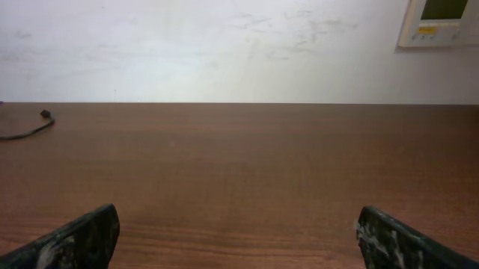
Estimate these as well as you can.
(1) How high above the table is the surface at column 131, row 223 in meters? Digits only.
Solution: 0.000
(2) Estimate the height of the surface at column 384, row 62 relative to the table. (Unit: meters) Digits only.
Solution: 0.104
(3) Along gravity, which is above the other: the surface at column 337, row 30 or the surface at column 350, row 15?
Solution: surface at column 350, row 15
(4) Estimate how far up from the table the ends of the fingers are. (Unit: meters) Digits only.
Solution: 0.170
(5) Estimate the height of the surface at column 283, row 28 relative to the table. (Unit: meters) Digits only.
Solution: 0.180
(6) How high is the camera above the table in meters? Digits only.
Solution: 0.248
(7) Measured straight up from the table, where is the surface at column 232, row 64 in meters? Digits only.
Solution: 0.101
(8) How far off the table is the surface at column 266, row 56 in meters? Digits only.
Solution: 0.118
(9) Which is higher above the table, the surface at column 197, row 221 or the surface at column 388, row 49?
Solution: surface at column 388, row 49
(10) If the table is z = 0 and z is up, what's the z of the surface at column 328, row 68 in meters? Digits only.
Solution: 0.091
